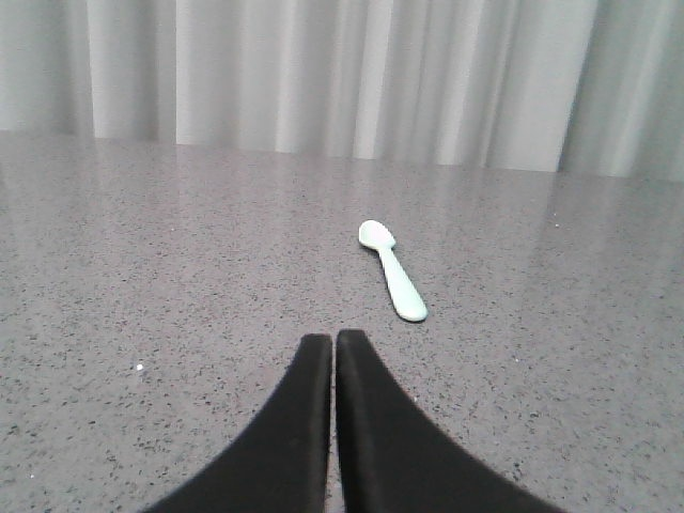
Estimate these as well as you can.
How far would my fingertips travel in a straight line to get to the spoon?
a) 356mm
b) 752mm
a
